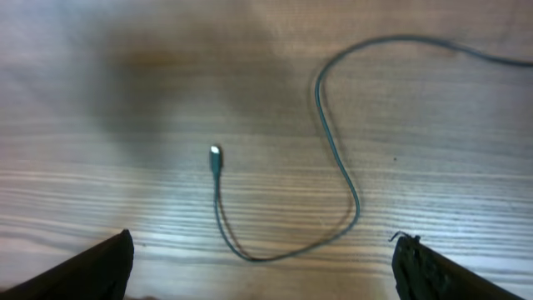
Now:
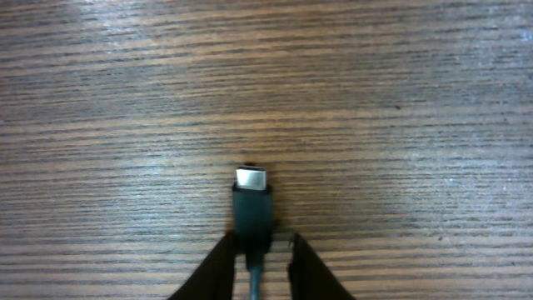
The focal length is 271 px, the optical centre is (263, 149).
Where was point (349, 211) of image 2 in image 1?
[244, 163]
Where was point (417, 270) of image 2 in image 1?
[267, 186]
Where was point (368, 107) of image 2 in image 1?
[245, 134]
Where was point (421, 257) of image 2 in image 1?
[267, 181]
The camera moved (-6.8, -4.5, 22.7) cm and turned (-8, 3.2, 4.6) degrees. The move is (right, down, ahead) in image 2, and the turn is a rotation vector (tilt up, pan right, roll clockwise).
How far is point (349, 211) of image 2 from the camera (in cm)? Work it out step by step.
Match in image 1: (244, 163)
Lens distortion: small
With the camera's turn undone = (244, 163) rotated by (8, -3.2, -4.6) degrees = (228, 127)
Disparity in x = 228 - 349 = -121 px
Pixels from centre = 228 - 263 = -35 px
Depth = (focal length * move right - pixels from centre * move ahead) / disparity = (271 * (-6.8) - (-35) * 22.7) / (-121) = (-1842.8 - (-794.5)) / (-121) = -1048.3 / (-121) = 8.7 cm
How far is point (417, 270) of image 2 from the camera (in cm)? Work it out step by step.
Match in image 1: (267, 186)
Lens distortion: small
With the camera's turn undone = (267, 186) rotated by (8, -3.2, -4.6) degrees = (253, 148)
Disparity in x = 253 - 417 = -164 px
Pixels from centre = 253 - 263 = -10 px
Depth = (focal length * move right - pixels from centre * move ahead) / disparity = (271 * (-6.8) - (-10) * 22.7) / (-164) = (-1842.8 - (-227)) / (-164) = -1615.8 / (-164) = 9.9 cm
